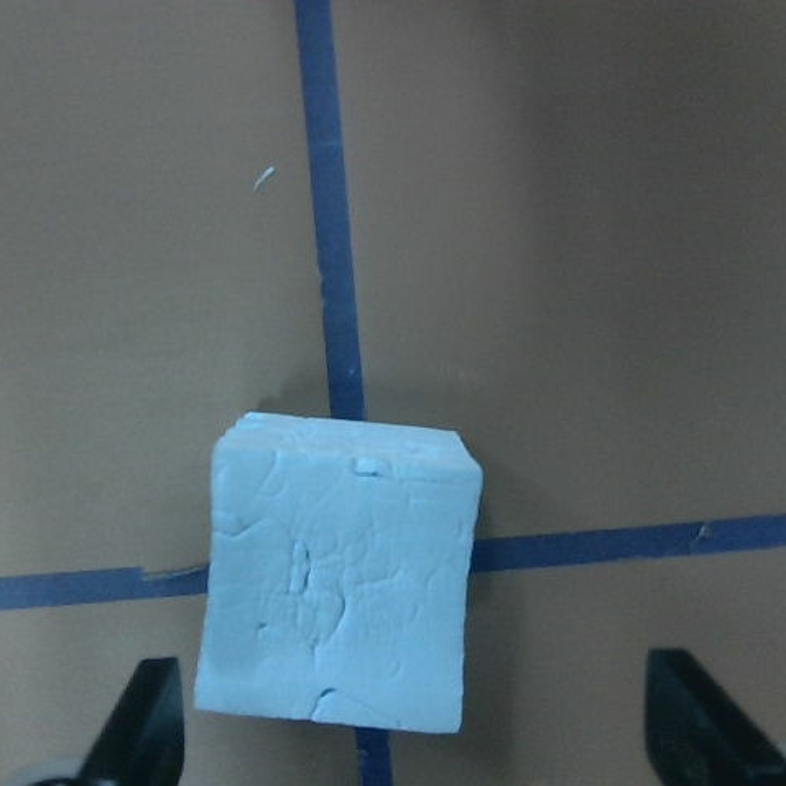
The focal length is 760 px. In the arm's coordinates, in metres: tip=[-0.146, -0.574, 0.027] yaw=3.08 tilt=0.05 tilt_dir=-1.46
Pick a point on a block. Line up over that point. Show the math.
Block: at (337, 568)
Where the gripper would land: (408, 671)
Error right in the image: about -0.014 m
Error up in the image: about 0.023 m
Image right, in the arm's axes = (cos(yaw), sin(yaw)) = (cos(3.08), sin(3.08)) = (-0.998, 0.062)
Image up, in the arm's axes = (-sin(yaw), cos(yaw)) = (-0.062, -0.998)
Move = error right * image right + error up * image up = -0.014 * (-0.998, 0.062) + 0.023 * (-0.062, -0.998) = (0.013, -0.024) m
Target = tip + move = (-0.146, -0.574) + (0.013, -0.024) = (-0.133, -0.598) m
Length of the move = sqrt(0.013^2 + (-0.024)^2) = 0.027 m
Lined up before the move (within 0.02 m)? 0.027 >= 0.02, so no
